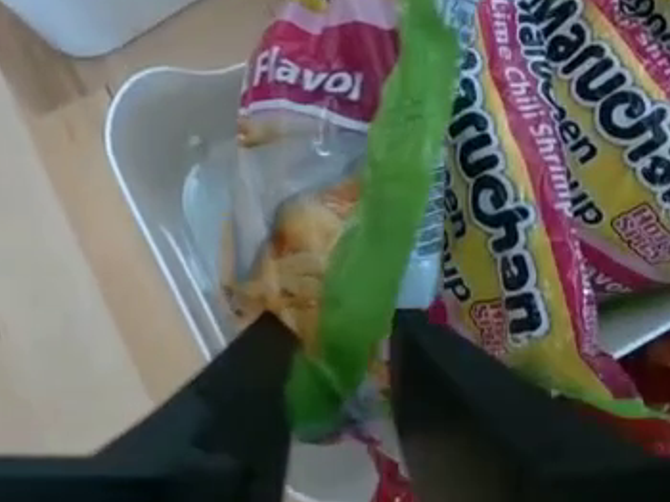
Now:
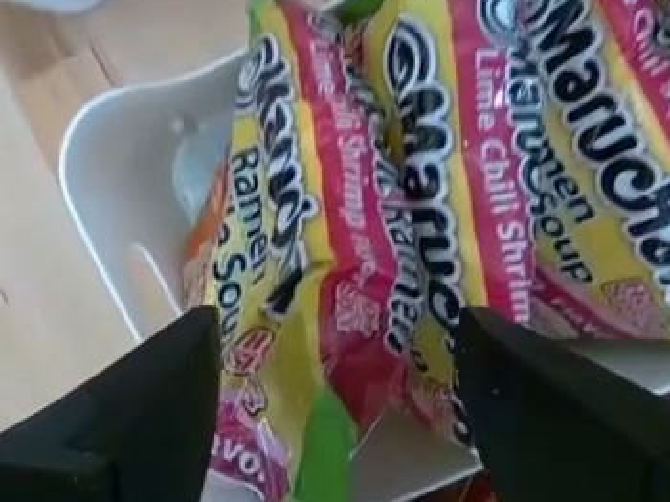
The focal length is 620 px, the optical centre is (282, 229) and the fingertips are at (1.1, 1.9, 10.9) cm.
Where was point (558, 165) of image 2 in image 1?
[561, 111]
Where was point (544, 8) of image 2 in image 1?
out of view
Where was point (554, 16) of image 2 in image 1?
out of view
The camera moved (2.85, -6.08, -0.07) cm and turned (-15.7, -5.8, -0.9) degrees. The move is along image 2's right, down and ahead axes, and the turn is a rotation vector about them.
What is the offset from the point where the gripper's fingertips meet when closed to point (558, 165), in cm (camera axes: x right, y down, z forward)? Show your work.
In image 1: (561, 111)
Lens distortion: small
With the camera's turn undone = (561, 111) rotated by (15.7, 5.8, 0.9) degrees = (677, -87)
Disparity in y = -87 - 165 = -252 px
Pixels from centre = -87 - 229 = -316 px
Depth = (focal length * move down - pixels from centre * move ahead) / disparity = (620 * (-6.08) - (-316) * (-0.07)) / (-252) = (-3769.6 - 22.12) / (-252) = -3791.72 / (-252) = 15.0 cm
Right of the camera = (x - centre x) * depth / focal length = (558 - 282) * 15.0 / 620 = 6.7 cm
Down from the camera = (y - centre y) * depth / focal length = (165 - 229) * 15.0 / 620 = -1.5 cm
Offset = (right, down, depth) - fingertips = (6.7, -1.5, 15.0) - (1.1, 1.9, 10.9) = (5.6, -3.4, 4.1) cm
Would closing now pinch that exact spot? no
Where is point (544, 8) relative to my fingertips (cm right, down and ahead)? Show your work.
In image 1: out of view, so can't triangulate
Depth: about 13.8 cm
Right of the camera = (x - centre x) * depth / focal length = (544 - 282) * 13.8 / 620 = 5.8 cm
Down from the camera = (y - centre y) * depth / focal length = (8 - 229) * 13.8 / 620 = -4.9 cm
Offset = (right, down, depth) - fingertips = (5.8, -4.9, 13.8) - (1.1, 1.9, 10.9) = (4.7, -6.8, 2.9) cm
Would closing now pinch that exact spot? no
